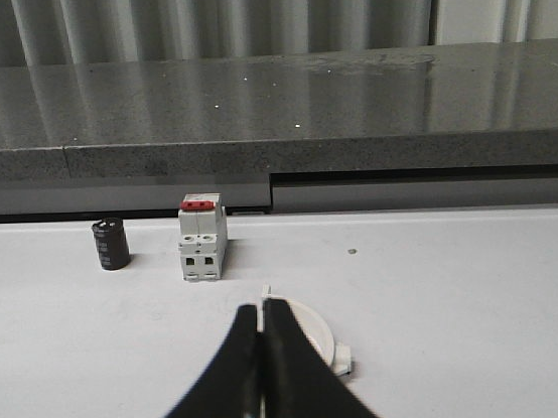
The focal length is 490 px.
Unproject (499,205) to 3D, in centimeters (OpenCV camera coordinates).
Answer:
(25.3, -0.4, 58.5)

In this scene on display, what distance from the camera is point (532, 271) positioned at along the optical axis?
0.464 m

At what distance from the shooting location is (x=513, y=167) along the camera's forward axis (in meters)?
0.576

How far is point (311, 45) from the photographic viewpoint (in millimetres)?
1068

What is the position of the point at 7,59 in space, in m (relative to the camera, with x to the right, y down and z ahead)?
(-0.615, -0.338, 1.107)

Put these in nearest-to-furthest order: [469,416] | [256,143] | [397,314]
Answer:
[469,416]
[397,314]
[256,143]

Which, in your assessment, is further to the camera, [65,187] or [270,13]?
[270,13]

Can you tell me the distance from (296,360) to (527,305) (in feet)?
1.291

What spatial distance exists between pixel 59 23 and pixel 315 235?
86.2 cm

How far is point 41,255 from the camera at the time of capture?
0.527 metres

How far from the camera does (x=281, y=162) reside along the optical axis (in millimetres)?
556

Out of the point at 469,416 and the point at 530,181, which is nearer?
the point at 469,416

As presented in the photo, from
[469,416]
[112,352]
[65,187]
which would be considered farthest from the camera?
[65,187]

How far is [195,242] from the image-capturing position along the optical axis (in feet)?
1.497

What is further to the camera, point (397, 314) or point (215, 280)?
point (215, 280)

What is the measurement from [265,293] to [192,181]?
0.624 ft

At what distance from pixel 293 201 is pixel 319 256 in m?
0.106

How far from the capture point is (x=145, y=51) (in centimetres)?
108.3

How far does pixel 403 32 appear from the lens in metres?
1.061

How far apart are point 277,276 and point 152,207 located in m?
0.204

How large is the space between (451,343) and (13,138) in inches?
20.79

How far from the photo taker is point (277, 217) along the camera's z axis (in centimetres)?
58.4

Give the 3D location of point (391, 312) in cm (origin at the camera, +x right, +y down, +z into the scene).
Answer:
(9.3, 8.6, 41.8)
